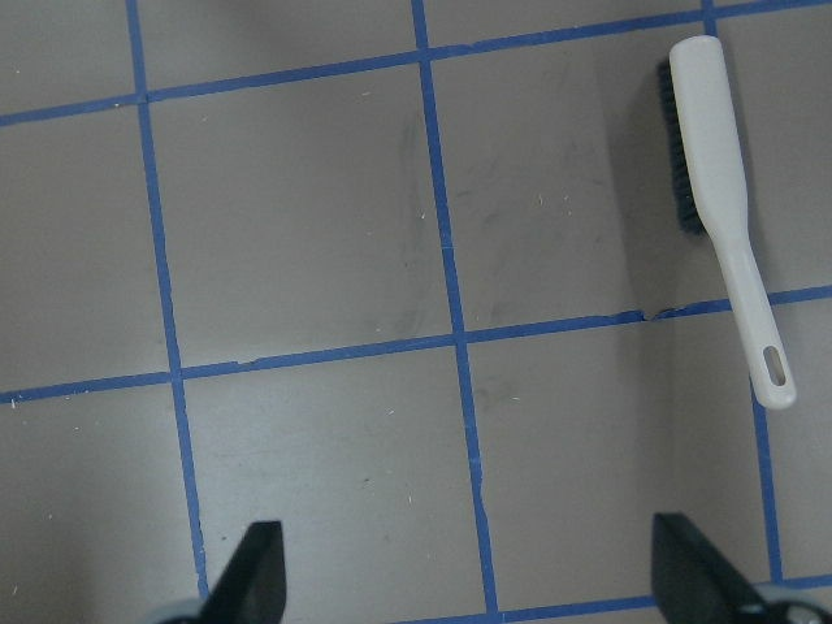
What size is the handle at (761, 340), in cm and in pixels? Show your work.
Real size ≈ 12.3 cm
Opposite edges: (734, 239), (780, 409)
Size in pixels = √((780 - 734)² + (409 - 239)²) = 176 px
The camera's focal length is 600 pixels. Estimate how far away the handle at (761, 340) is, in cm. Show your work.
Distance = focal length · real size / size in pixels = 600 · 12.3 / 176 = 41.9 cm
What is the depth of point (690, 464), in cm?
50.1
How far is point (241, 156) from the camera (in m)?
0.509
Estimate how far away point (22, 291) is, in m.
0.520
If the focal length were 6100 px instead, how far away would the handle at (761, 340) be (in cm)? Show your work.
Distance = focal length · real size / size in pixels = 6100 · 12.3 / 176 = 426.3 cm
